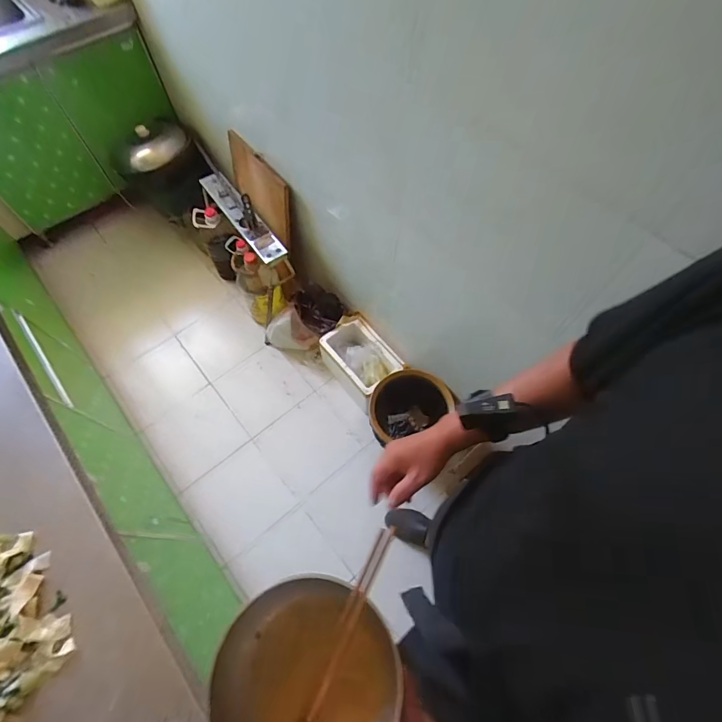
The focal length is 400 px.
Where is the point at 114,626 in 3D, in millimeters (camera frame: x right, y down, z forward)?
(-406, 437, 653)

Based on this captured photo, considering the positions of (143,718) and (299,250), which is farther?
(299,250)

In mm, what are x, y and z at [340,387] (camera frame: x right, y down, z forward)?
(-79, 103, 1559)

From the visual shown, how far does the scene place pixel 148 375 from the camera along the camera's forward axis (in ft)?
5.526

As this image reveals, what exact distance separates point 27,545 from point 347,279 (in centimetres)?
107.7

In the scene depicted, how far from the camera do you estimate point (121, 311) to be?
6.007 ft

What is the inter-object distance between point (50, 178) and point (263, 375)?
1.205 meters

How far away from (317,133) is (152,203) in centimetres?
124.5

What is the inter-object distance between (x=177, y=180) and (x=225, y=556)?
1.549 m

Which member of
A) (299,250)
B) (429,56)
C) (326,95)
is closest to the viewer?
(429,56)

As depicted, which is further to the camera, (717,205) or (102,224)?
(102,224)

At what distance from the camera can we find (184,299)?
1859 millimetres

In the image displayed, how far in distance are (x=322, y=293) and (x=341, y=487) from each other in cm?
75.3

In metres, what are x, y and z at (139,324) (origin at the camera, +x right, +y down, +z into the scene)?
(-1.017, -0.167, 1.822)

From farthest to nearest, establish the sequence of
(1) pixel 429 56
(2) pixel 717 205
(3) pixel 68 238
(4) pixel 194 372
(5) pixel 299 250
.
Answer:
(3) pixel 68 238
(4) pixel 194 372
(5) pixel 299 250
(1) pixel 429 56
(2) pixel 717 205

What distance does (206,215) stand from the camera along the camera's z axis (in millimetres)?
1596

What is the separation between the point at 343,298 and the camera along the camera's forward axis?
1.574m

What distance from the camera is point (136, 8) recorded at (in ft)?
4.670

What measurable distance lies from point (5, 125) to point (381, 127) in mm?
1533

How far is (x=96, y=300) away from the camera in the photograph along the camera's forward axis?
1.850m

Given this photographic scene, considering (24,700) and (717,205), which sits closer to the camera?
(717,205)

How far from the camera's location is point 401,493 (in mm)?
530

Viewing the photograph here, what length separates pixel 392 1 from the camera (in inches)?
17.32
